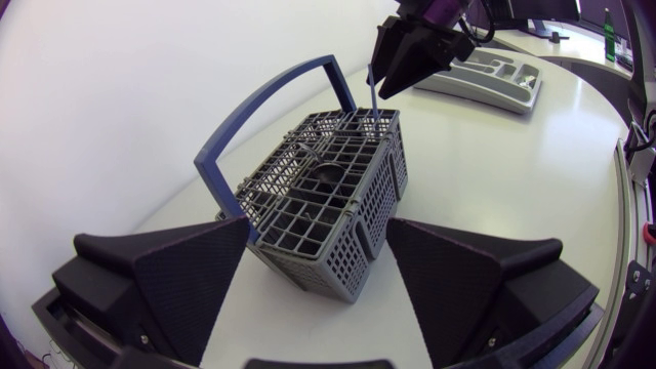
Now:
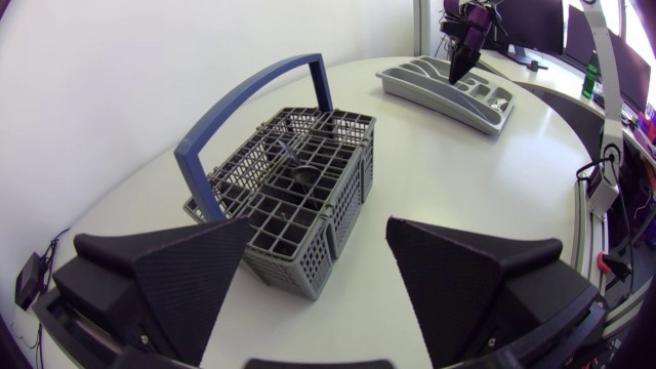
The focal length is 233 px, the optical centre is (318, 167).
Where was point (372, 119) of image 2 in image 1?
[395, 112]
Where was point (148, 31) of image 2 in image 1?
[170, 60]
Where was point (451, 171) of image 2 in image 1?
[487, 157]
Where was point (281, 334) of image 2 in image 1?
[317, 340]
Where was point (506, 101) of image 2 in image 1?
[534, 78]
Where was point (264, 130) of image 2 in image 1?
[292, 138]
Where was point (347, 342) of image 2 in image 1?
[385, 346]
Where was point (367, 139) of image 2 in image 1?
[392, 133]
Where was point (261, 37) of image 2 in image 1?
[283, 51]
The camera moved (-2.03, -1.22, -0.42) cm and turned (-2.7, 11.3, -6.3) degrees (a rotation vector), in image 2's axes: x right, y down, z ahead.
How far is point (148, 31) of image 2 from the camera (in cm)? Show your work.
Match in image 1: (170, 60)
Lens distortion: too large to triangulate
Estimated depth ≈ 39.5 cm
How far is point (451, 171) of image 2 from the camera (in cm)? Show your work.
Match in image 1: (487, 157)
Lens distortion: too large to triangulate
Estimated depth ≈ 35.9 cm
